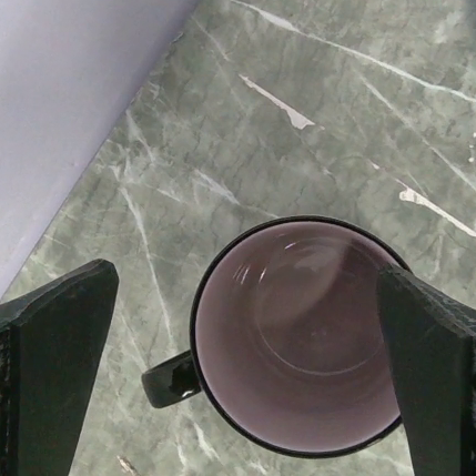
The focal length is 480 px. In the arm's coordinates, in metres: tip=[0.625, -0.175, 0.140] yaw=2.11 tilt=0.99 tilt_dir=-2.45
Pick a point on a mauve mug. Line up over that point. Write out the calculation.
Mauve mug: at (285, 358)
Where the gripper would land: (297, 263)
Gap right in the image ≈ -0.006 m
Gap up in the image ≈ -0.051 m
Image right, in the arm's axes = (cos(yaw), sin(yaw)) = (cos(2.11), sin(2.11)) = (-0.513, 0.858)
Image up, in the arm's axes = (-sin(yaw), cos(yaw)) = (-0.858, -0.513)
Move = gap right * image right + gap up * image up = -0.006 * (-0.513, 0.858) + (-0.051) * (-0.858, -0.513) = (0.047, 0.021) m
Goal = tip + move = (0.625, -0.175) + (0.047, 0.021) = (0.672, -0.154) m
Distance to move = sqrt(0.047^2 + 0.021^2) = 0.051 m
Lined up before moving (within 0.02 m)? 0.051 >= 0.02, so no
